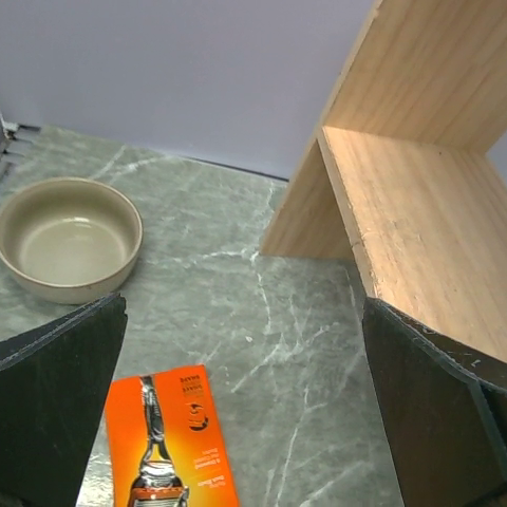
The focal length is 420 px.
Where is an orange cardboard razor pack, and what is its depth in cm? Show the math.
Location: (166, 438)
Edges: (110, 446), (222, 435)
Apparent size = √((222 − 110)² + (446 − 435)²) = 113 px
True size ≈ 9.9 cm
Distance = focal length × true size ÷ apparent size = 420 × 9.9 ÷ 113 = 36.8 cm
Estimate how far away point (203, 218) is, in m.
0.57
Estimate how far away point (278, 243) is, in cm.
54.2
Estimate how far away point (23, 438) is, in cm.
8.6
